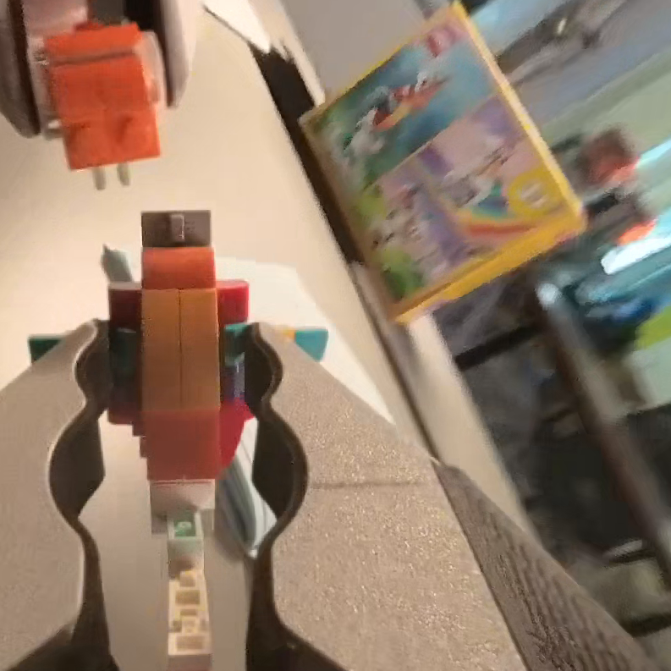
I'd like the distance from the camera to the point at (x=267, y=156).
Depth: 48.7 cm.
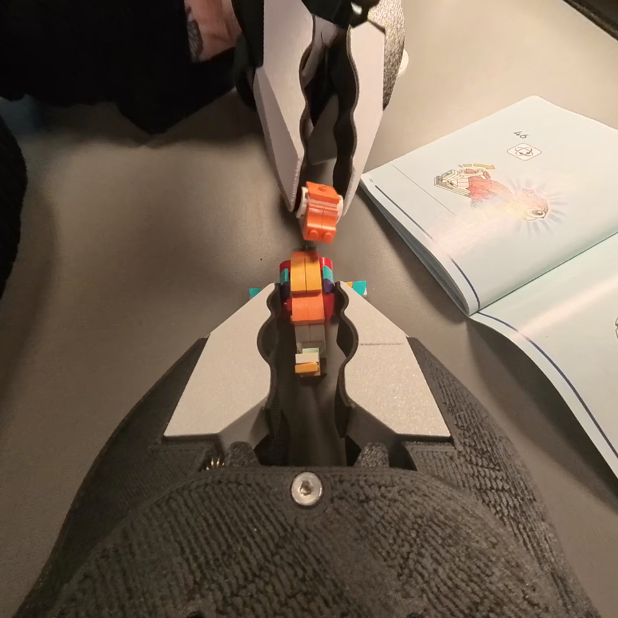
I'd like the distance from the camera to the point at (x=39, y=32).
Depth: 18.1 cm.
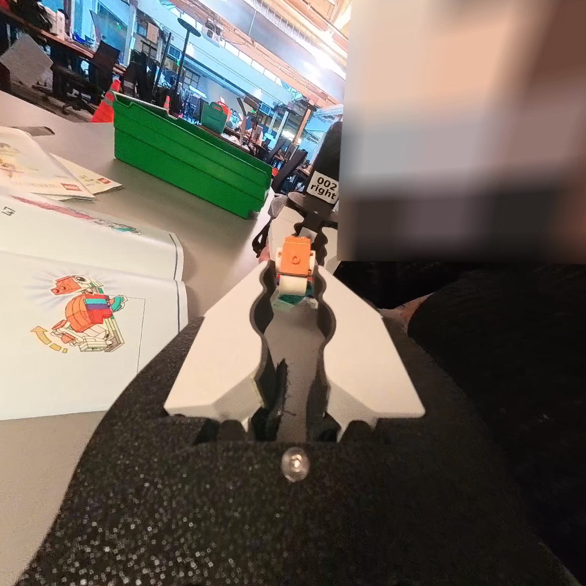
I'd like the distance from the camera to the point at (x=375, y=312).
Depth: 9.7 cm.
